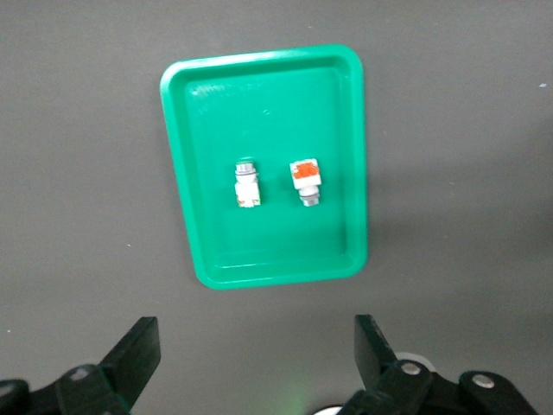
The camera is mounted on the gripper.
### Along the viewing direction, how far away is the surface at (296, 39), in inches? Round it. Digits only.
17

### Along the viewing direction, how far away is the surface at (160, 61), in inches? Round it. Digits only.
18

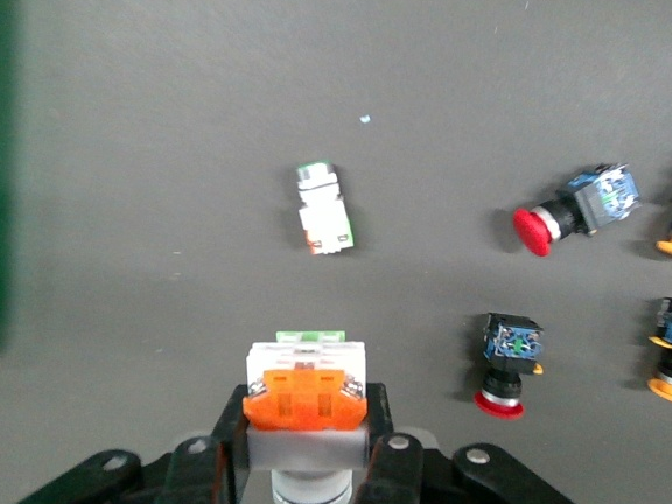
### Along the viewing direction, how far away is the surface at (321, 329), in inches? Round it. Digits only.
14

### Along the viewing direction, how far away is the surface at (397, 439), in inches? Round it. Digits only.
5

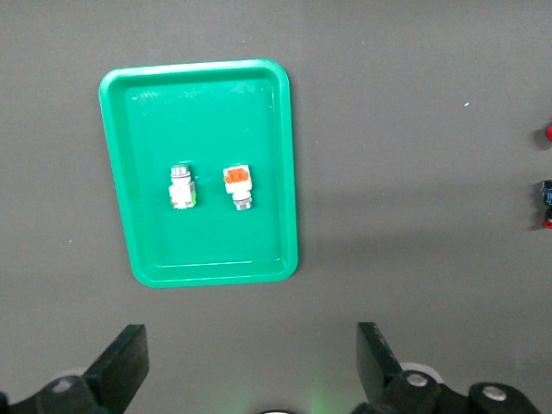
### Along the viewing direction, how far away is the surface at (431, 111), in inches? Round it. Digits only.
21

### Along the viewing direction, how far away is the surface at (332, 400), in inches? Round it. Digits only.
26

